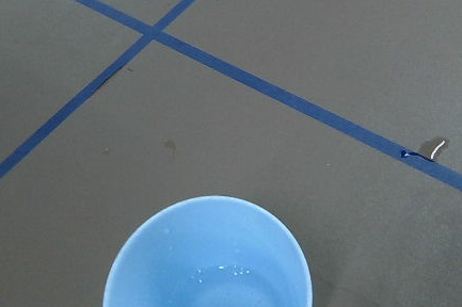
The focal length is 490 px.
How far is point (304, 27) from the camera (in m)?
0.367
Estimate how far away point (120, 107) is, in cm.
34.5
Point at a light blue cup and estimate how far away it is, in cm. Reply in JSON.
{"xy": [209, 289], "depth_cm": 24.7}
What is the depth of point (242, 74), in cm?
34.7
